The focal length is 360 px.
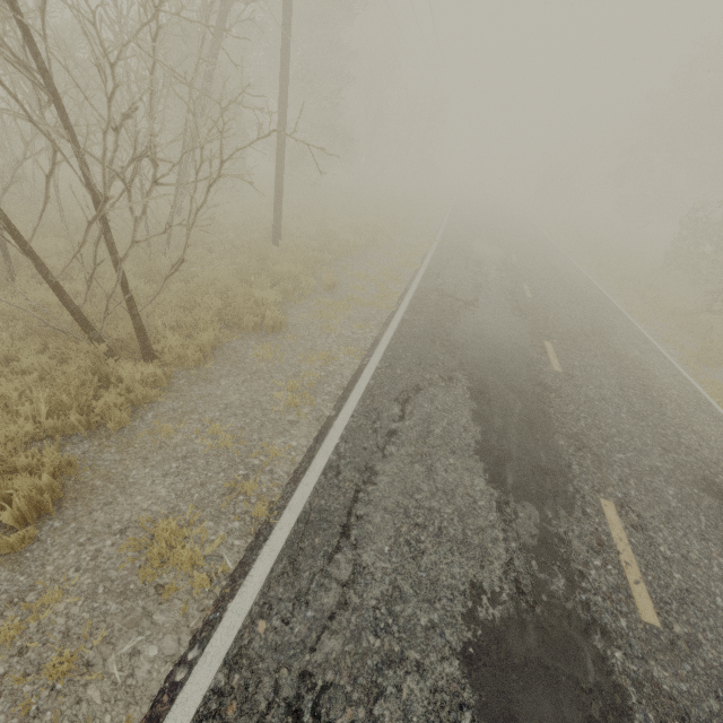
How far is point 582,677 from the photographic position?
9.76ft

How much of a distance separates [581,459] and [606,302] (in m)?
10.7

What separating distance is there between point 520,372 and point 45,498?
7.40m

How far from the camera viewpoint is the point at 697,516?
479cm

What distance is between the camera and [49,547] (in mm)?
3314

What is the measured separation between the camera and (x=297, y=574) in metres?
3.34

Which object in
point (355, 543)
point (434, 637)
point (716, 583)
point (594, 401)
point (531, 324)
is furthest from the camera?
point (531, 324)

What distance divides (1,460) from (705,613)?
736 centimetres

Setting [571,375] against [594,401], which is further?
[571,375]

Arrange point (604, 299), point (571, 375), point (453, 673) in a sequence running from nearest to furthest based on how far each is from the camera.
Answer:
point (453, 673)
point (571, 375)
point (604, 299)

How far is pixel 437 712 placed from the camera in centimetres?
264

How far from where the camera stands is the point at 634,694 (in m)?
2.94

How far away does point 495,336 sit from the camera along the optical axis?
8633 millimetres

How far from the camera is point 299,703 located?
2580 millimetres

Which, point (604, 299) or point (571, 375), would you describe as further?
point (604, 299)

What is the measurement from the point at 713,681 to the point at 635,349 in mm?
8515

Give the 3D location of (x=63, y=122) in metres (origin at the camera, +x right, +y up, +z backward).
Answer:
(-3.46, 2.78, -4.20)

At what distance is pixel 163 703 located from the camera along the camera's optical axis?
2.52 metres

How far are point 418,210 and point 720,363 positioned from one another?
19.5m

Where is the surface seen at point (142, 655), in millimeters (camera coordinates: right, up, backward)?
(-1678, -2259, -2775)

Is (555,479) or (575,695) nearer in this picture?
(575,695)

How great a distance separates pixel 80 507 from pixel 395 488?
3.33m
